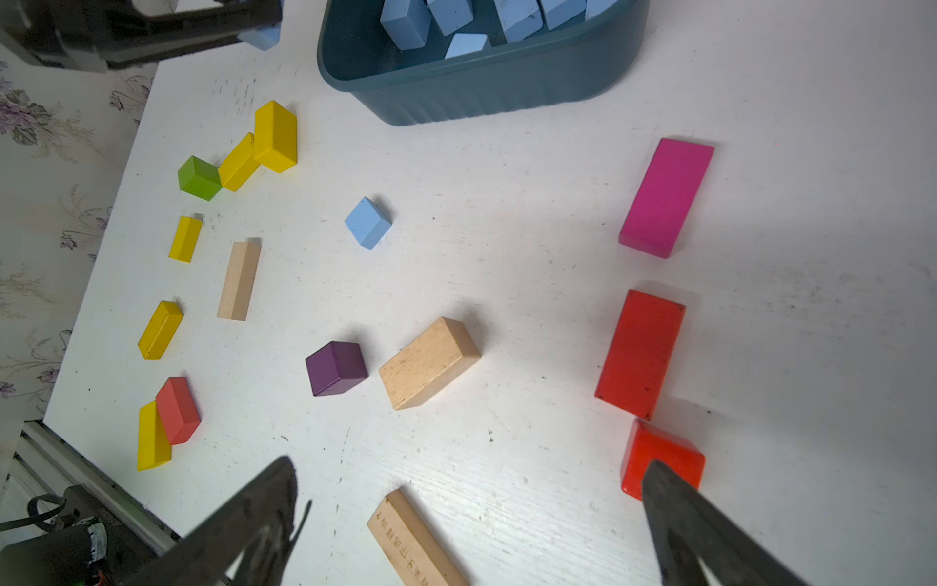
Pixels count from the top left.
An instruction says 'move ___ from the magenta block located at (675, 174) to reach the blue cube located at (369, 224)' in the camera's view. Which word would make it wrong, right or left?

Right

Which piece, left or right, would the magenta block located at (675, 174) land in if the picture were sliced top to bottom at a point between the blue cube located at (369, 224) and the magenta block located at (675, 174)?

Right

